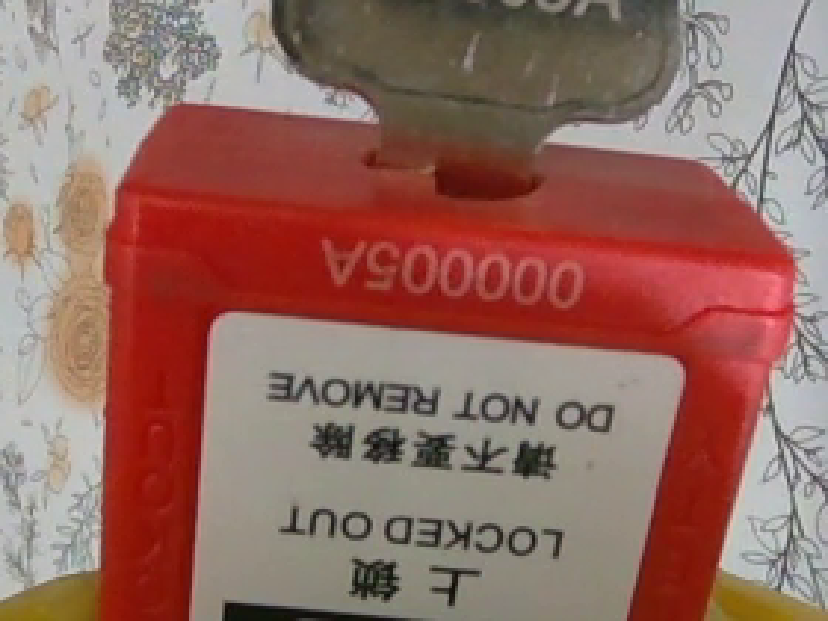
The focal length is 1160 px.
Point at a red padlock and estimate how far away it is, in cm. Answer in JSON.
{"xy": [433, 433], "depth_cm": 6.5}
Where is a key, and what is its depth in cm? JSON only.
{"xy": [498, 13], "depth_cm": 6.6}
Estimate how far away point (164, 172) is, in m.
0.065
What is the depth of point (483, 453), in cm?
6.5
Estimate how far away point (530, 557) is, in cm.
6.8
